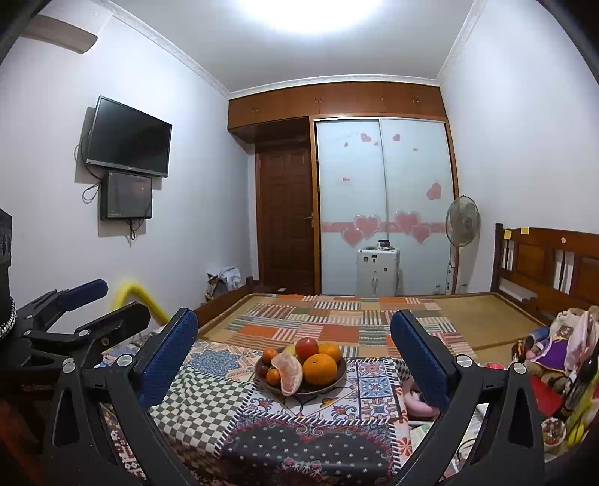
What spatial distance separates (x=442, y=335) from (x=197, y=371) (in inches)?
39.61

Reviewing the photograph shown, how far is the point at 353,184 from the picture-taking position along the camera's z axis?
7.431ft

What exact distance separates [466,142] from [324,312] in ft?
6.712

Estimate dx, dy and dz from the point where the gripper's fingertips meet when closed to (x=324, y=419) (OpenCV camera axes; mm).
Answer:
(53, 254, 182)

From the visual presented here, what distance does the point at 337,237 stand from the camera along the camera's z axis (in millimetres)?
2364

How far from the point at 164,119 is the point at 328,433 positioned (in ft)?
6.975

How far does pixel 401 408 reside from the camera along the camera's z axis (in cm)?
30.2

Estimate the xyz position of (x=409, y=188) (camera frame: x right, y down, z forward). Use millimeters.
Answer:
(1192, -607, 2096)

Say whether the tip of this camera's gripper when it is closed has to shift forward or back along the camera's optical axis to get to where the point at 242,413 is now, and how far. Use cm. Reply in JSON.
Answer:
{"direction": "forward", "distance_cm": 19.6}

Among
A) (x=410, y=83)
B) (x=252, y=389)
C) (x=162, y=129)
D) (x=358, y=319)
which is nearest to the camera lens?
(x=252, y=389)

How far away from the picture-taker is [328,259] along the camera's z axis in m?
2.408

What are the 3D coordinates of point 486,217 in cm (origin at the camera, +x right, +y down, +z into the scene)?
(161.4, -25.6, 141.2)

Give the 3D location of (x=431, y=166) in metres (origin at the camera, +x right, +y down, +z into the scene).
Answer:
(1.445, -0.861, 2.000)

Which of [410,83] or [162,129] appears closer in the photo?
[162,129]

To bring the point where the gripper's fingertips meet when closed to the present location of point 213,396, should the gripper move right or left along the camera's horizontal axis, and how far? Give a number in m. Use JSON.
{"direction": "left", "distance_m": 0.156}

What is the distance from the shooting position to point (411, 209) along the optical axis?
2.112m

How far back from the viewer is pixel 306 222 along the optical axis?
3012mm

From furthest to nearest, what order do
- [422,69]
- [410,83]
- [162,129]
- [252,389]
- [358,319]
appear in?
[410,83] → [422,69] → [162,129] → [358,319] → [252,389]

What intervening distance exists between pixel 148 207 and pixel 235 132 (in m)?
1.762

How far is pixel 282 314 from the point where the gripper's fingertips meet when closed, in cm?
122.1

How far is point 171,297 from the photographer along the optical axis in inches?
65.53

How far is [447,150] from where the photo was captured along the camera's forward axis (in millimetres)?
1920

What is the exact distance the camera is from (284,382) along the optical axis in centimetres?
37.0

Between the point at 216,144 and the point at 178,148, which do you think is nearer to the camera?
the point at 178,148

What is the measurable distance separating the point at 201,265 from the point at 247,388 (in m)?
1.885

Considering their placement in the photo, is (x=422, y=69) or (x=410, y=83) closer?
(x=422, y=69)

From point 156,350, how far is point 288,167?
124.19 inches
